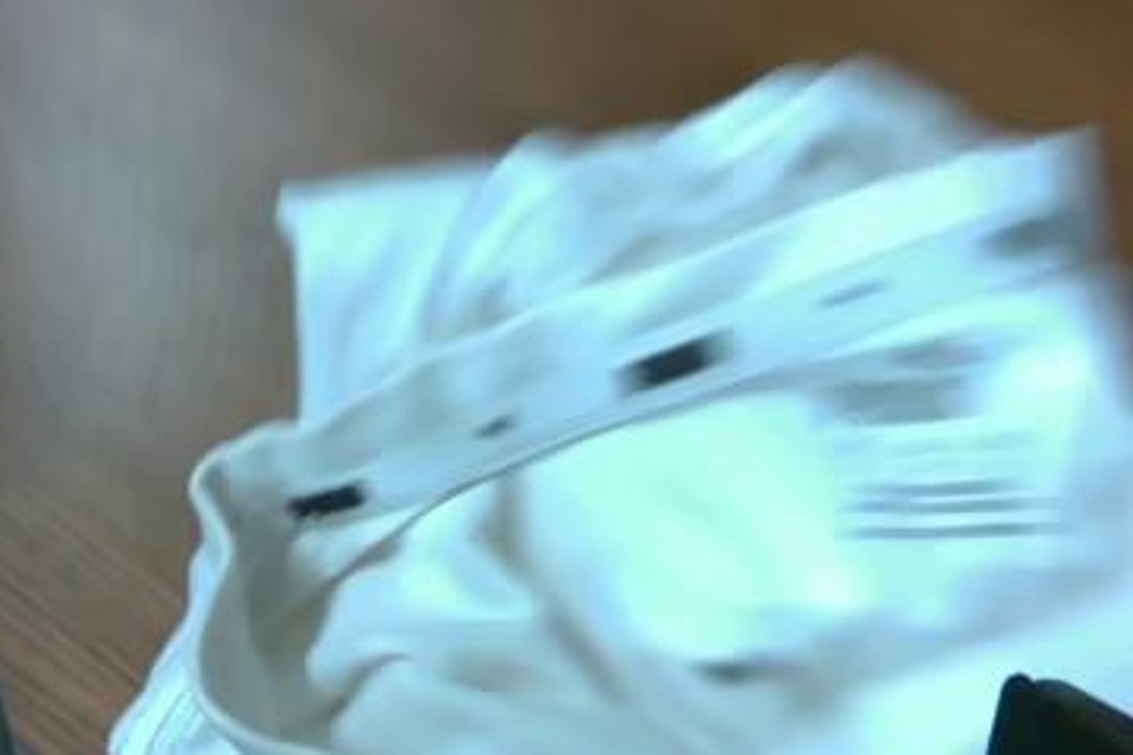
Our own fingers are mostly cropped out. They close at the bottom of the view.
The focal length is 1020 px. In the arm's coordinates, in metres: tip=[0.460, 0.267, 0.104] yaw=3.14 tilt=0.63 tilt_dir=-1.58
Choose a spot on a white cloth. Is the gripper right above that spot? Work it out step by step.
White cloth: pixel (738, 473)
Where the gripper would land: (521, 639)
Gap right in the picture ≈ 0.043 m
Gap up in the picture ≈ 0.032 m
Picture right, in the arm's axes = (cos(yaw), sin(yaw)) = (cos(3.14), sin(3.14)) = (-1.000, 0.002)
Picture up, in the arm's axes = (-sin(yaw), cos(yaw)) = (-0.002, -1.000)
Move = gap right × picture right + gap up × picture up = 0.043 × (-1.000, 0.002) + 0.032 × (-0.002, -1.000) = (-0.043, -0.032) m
Goal = tip + move = (0.460, 0.267) + (-0.043, -0.032) = (0.417, 0.235) m
Length of the move = √((-0.043)² + (-0.032)²) = 0.054 m
Lined up (within 0.02 m)? 0.054 ≥ 0.02, so no
